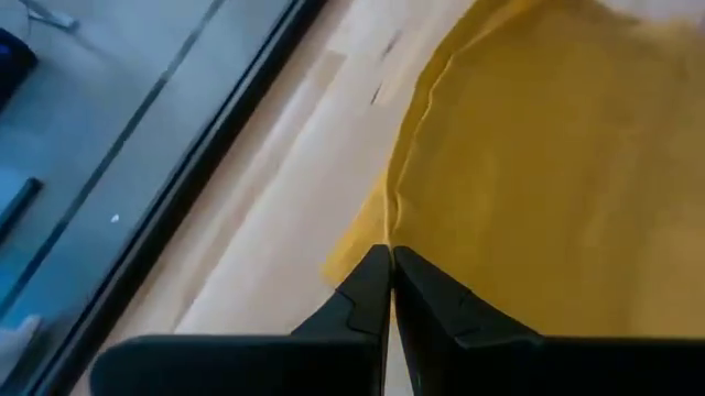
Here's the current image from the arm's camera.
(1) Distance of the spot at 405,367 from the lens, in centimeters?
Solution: about 20.0 cm
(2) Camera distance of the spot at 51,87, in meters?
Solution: about 2.209 m
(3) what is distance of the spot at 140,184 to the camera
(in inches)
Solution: about 58.7 in
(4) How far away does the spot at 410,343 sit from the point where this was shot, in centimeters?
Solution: about 8.3 cm
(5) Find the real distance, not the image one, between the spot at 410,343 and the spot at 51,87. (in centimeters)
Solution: about 295.7 cm
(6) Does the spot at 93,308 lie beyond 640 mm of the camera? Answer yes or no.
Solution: no
